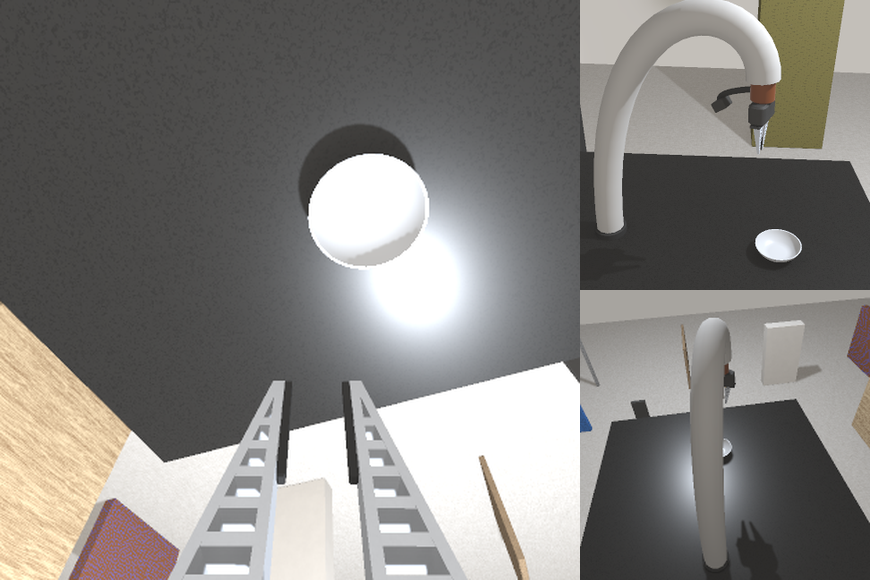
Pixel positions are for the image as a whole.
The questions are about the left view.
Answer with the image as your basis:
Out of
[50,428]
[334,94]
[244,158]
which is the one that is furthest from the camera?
[50,428]

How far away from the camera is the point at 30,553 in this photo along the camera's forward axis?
1.33 meters

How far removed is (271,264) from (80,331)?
295 millimetres

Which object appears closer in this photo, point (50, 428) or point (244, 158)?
point (244, 158)

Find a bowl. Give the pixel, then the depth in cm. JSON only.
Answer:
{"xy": [368, 211], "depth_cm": 43.1}

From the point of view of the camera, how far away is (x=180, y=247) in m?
0.48

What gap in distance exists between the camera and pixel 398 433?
197.4cm

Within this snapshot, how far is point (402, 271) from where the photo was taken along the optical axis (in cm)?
47.2

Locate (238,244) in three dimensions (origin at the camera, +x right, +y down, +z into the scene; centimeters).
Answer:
(-6.0, -5.4, 46.9)

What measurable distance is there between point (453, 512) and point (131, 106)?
2.79 metres

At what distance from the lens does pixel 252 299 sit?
1.672 ft

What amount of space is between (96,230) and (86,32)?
7.81 inches

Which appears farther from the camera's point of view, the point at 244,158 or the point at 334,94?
the point at 244,158

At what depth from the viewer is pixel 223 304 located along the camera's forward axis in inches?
20.32

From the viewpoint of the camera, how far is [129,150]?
420 millimetres

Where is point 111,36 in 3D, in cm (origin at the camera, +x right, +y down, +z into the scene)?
(-16.1, -22.9, 36.8)

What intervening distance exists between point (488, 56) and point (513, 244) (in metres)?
0.20

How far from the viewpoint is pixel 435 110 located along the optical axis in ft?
1.23
